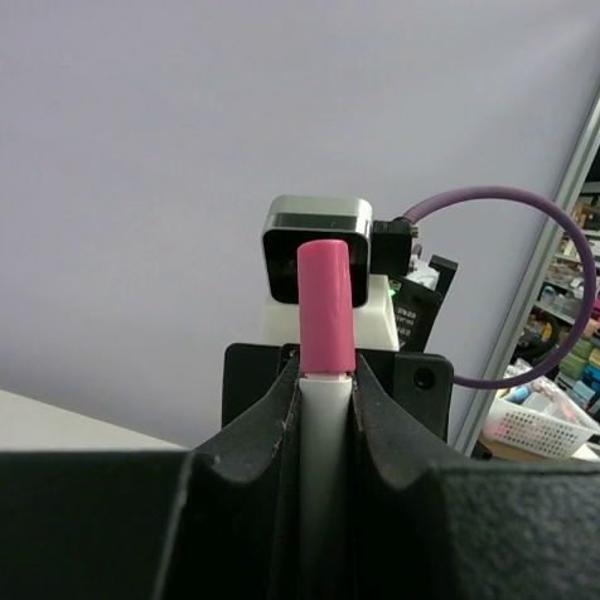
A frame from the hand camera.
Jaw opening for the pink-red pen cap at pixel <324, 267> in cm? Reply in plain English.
Edge to edge, the pink-red pen cap at pixel <324, 267> spans 1.2 centimeters.
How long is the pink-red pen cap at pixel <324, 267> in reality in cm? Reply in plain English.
The overall length of the pink-red pen cap at pixel <324, 267> works out to 3.1 centimeters.
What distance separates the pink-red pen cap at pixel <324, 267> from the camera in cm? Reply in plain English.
The estimated depth of the pink-red pen cap at pixel <324, 267> from the camera is 11.3 centimeters.
